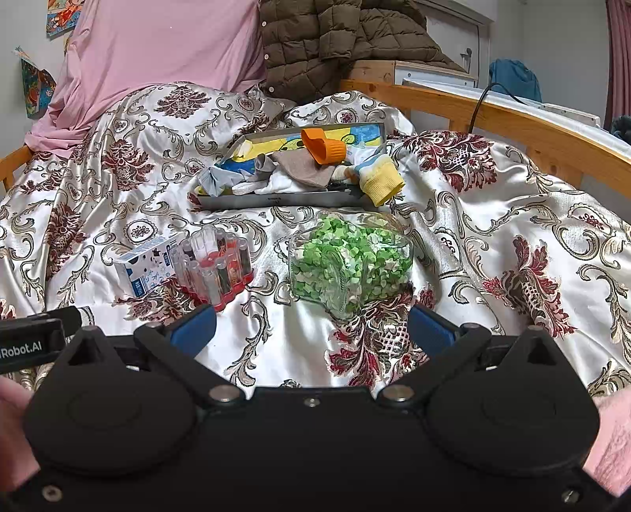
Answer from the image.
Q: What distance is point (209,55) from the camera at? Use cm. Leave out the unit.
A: 91.9
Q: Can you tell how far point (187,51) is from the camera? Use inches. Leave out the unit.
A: 33.9
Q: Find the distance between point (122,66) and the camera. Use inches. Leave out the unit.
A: 29.1
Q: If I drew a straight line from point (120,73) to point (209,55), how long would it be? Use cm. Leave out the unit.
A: 37.2
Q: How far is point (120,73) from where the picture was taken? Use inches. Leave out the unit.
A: 29.4
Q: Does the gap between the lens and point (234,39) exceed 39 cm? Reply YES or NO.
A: YES.
